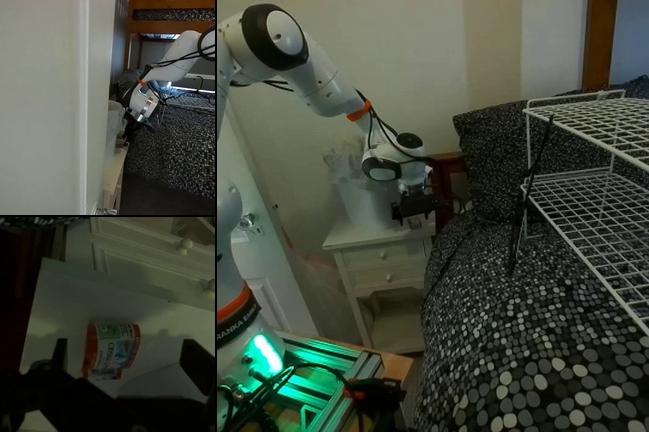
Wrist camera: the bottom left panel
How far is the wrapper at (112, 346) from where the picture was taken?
Its depth is about 17.9 cm.

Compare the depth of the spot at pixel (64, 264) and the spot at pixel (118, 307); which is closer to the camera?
The spot at pixel (64, 264) is closer.

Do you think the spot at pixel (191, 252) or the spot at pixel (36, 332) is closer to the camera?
The spot at pixel (36, 332) is in front.

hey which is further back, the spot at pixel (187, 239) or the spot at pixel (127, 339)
The spot at pixel (187, 239) is more distant.

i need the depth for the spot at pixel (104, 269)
Maybe 22.4 cm.

